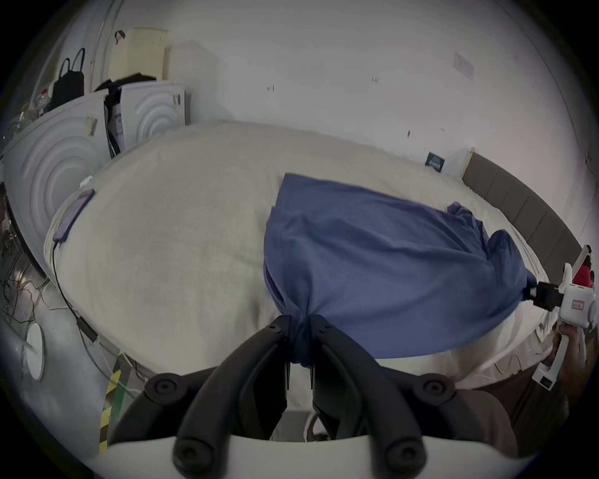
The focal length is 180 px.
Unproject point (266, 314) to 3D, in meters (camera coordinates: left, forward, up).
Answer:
(0.030, 0.149, -0.067)

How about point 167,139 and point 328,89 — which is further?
point 328,89

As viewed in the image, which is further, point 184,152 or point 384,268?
point 184,152

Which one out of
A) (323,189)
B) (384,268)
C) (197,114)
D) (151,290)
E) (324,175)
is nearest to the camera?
(151,290)

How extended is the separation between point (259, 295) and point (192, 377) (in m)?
0.110

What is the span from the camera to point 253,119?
1023 millimetres

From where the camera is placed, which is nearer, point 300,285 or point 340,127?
point 300,285

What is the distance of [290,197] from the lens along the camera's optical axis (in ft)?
0.929

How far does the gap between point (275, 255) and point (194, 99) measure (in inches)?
59.22

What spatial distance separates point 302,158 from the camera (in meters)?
0.449

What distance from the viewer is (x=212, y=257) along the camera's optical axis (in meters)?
0.181

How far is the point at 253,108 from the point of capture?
3.192 ft

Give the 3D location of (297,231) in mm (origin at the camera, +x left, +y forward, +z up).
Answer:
(3, 218, 11)

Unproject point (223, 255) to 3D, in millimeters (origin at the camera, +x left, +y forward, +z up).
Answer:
(86, 186, -17)

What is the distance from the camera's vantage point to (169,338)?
4.42 inches

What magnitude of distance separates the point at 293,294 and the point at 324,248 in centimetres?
7.6

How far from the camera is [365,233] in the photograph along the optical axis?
0.750ft

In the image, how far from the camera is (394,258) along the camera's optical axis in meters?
0.215

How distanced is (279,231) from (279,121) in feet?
3.760

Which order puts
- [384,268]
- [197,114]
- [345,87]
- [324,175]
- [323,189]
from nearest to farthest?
[384,268]
[323,189]
[324,175]
[345,87]
[197,114]

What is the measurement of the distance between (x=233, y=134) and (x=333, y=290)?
72.0 centimetres

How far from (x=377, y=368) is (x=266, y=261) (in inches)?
5.74

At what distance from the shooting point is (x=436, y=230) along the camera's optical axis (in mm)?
278
